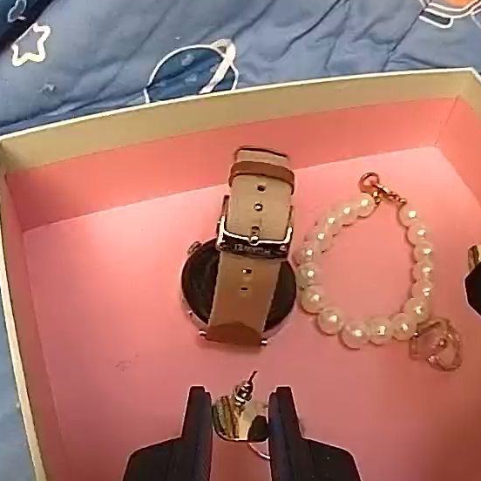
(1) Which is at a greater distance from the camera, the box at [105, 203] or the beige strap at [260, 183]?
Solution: That would be the box.
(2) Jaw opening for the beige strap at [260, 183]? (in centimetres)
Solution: About 1.8 centimetres, judging by the image.
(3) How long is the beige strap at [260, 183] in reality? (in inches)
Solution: Around 2.3 inches long.
